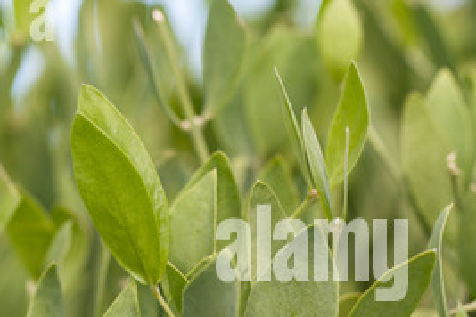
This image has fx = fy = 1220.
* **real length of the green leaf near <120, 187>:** 3.7 centimetres
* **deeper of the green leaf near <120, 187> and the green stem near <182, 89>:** the green stem
